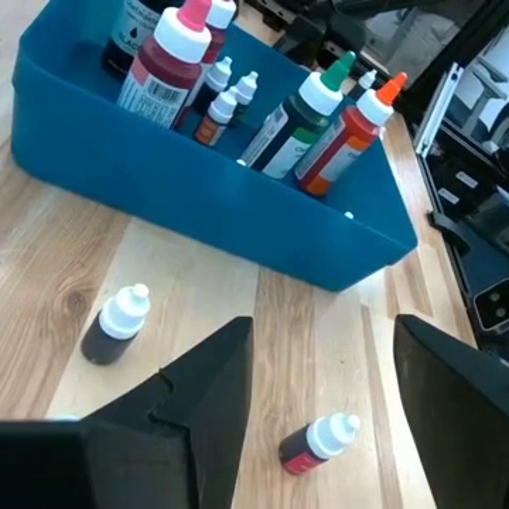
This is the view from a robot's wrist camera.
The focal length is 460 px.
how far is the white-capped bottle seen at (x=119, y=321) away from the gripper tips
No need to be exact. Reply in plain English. 112 mm in a straight line.
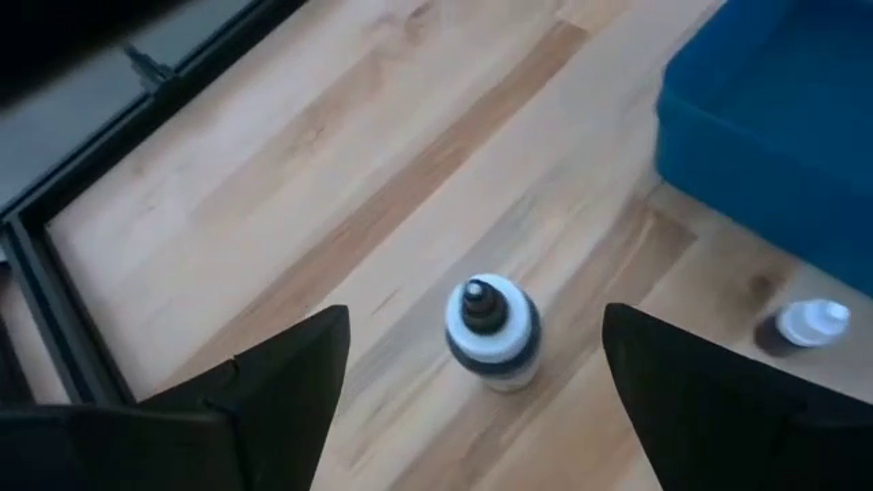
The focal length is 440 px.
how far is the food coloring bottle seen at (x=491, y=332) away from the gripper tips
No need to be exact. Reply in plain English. 31 mm in a straight line.
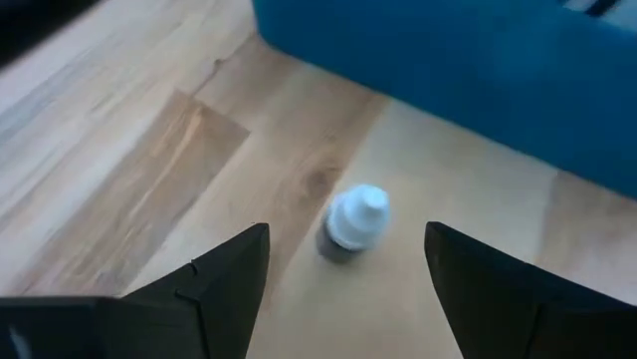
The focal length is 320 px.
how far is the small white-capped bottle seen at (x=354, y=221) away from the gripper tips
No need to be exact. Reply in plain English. 21 mm in a straight line.
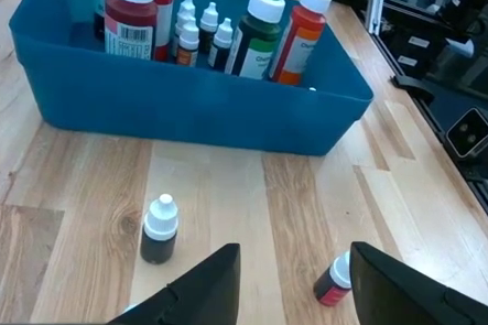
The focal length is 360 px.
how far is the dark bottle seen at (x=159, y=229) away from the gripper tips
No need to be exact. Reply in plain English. 105 mm in a straight line.
